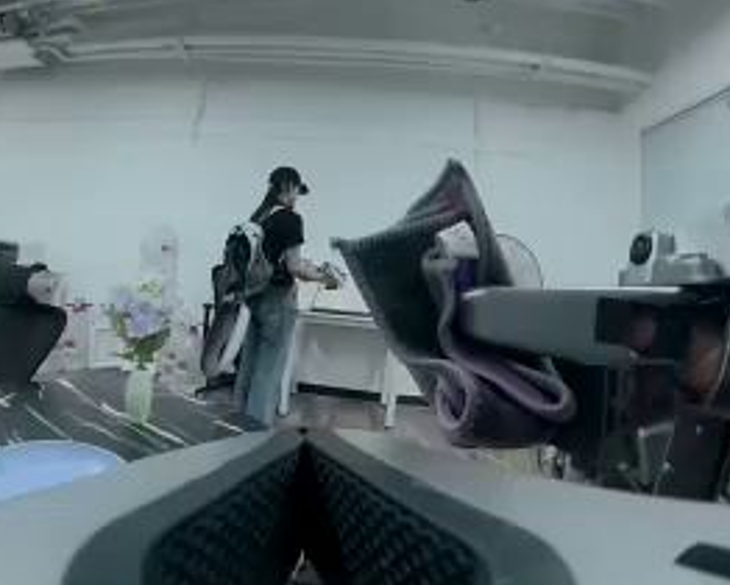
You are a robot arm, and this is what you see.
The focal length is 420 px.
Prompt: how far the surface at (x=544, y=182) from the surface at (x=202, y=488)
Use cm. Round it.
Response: 372

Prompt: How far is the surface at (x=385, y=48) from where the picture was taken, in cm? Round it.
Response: 279

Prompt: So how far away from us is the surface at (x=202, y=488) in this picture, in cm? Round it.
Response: 8

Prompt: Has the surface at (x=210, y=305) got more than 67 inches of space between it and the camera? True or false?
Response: true

